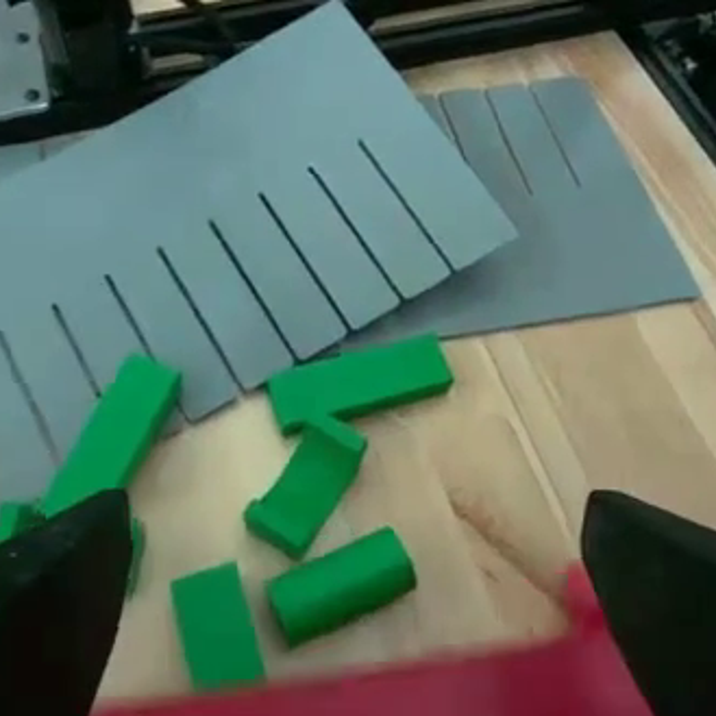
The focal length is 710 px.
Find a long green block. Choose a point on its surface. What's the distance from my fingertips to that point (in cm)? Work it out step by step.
Where the fingertips would meet: pixel (360, 521), depth ~ 11.0 cm
Long green block: pixel (349, 384), depth ~ 35.3 cm
Forward = object depth - fingertip depth = 35.3 - 11.0 = 24.3 cm
Right of the fingertips ~ 1.7 cm
Down from the fingertips ~ -2.6 cm
Total distance = sqrt(forward**2 + right**2 + down**2) = sqrt(24.3**2 + 1.7**2 + (-2.6)**2) = 24.5 cm
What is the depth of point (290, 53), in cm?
41.1
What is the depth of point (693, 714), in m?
0.08
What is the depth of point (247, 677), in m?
0.29
